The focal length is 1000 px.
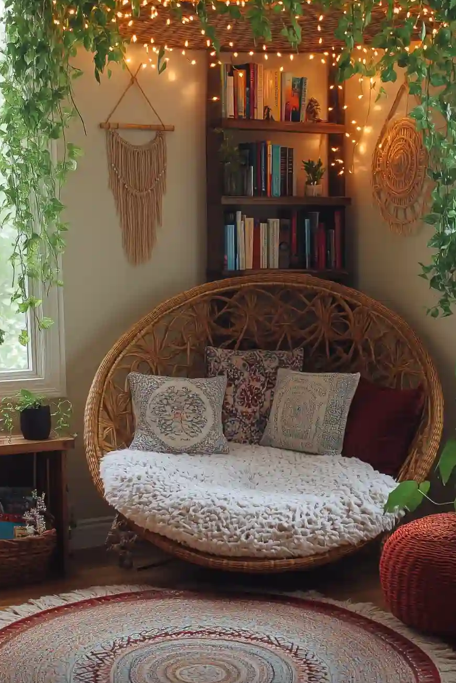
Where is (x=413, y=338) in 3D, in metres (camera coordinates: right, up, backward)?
(0.77, 0.01, -4.13)

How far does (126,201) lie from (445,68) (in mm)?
1443

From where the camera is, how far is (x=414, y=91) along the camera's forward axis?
3608 millimetres

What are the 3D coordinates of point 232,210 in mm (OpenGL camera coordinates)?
(20, 587, -4486)

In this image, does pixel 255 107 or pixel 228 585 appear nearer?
pixel 228 585

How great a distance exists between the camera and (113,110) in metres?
4.26

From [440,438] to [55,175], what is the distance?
178 cm

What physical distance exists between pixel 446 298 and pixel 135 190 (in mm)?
1411

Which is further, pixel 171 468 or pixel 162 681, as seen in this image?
pixel 171 468

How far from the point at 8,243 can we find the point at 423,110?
172 cm

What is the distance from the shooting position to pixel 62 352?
420 centimetres

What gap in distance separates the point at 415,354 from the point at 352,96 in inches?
51.1

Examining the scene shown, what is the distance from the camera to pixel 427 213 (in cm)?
421

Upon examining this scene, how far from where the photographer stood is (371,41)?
4.01 metres

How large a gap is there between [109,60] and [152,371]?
1337 millimetres

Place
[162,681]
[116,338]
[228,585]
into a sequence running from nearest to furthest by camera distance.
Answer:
[162,681]
[228,585]
[116,338]

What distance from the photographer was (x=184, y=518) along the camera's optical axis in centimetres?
340

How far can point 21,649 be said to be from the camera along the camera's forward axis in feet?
10.2

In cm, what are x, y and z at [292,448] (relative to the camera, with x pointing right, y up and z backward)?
(27, -44, -411)

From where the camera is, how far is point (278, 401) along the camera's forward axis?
13.8 feet

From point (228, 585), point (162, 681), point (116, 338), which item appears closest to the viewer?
point (162, 681)

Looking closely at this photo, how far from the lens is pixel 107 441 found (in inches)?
159

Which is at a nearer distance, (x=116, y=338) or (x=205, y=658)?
(x=205, y=658)
